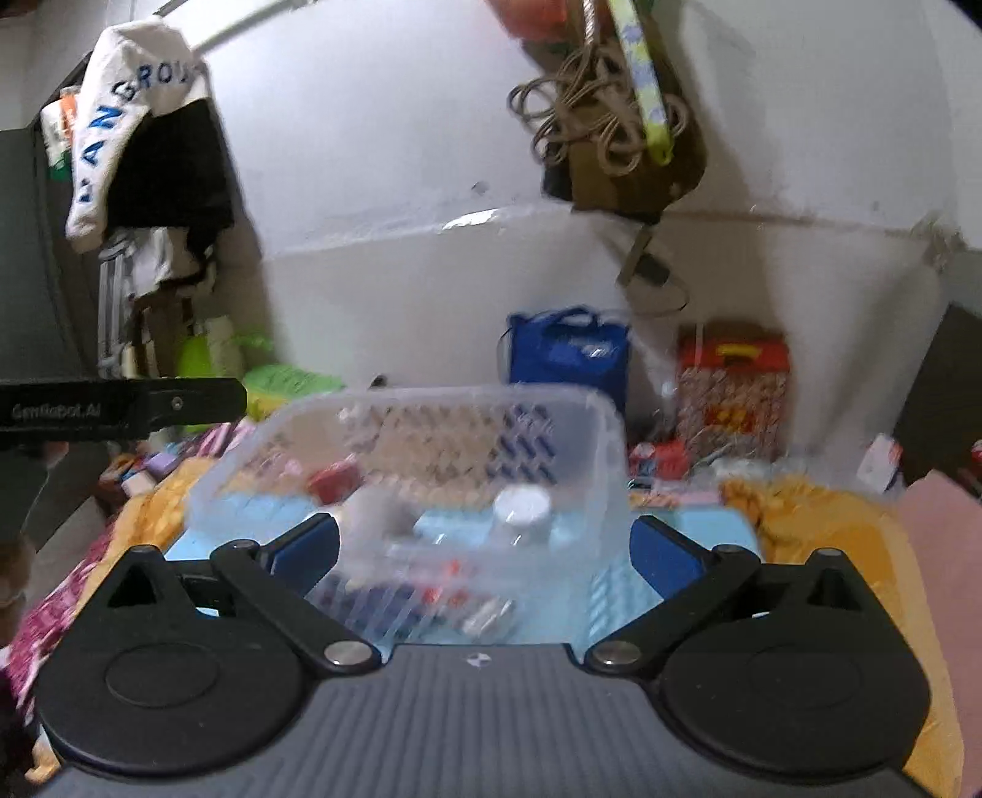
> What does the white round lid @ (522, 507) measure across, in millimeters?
40 millimeters or so.
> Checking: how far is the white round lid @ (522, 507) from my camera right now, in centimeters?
I'd say 30.4 centimeters.
